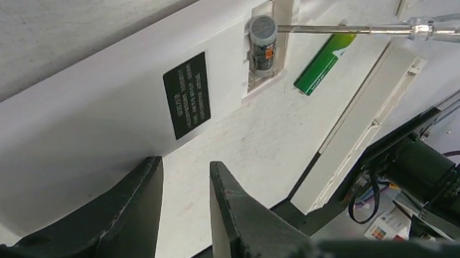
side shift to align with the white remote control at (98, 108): left by 23 mm
